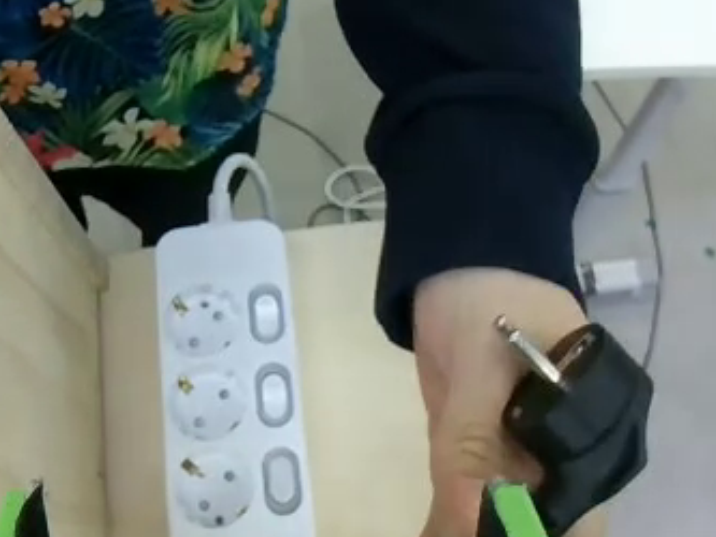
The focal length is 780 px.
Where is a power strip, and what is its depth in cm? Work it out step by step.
Location: (239, 499)
Endpoints: (164, 401), (299, 389)
Size in the image = √((299 - 164)² + (401 - 389)²) = 136 px
Actual size ≈ 6.6 cm
Depth = focal length × actual size / size in the image = 780 × 6.6 / 136 = 37.9 cm
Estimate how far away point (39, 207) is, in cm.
33.2
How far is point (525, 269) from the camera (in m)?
0.26
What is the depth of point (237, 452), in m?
0.36
